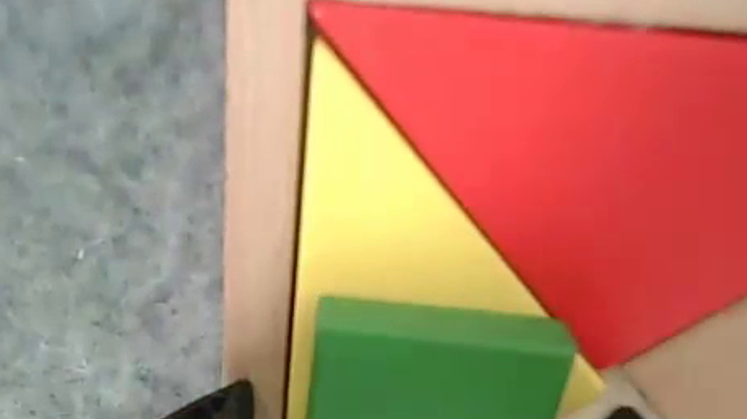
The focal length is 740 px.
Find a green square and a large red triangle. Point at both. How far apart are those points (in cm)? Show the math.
Green square: at (432, 401), depth ≈ 11.2 cm
Large red triangle: at (624, 158), depth ≈ 9.9 cm
Offset across the image ≈ 4.1 cm
Depth offset = 11.2 − 9.9 = 1.3 cm
Total distance = √(offset across the image² + depth offset²) = √(4.1² + 1.3²) = 4.3 cm
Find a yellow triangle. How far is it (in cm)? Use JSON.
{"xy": [385, 234], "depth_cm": 10.8}
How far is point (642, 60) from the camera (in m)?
0.093
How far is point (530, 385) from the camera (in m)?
0.109
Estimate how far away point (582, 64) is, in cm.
9.4
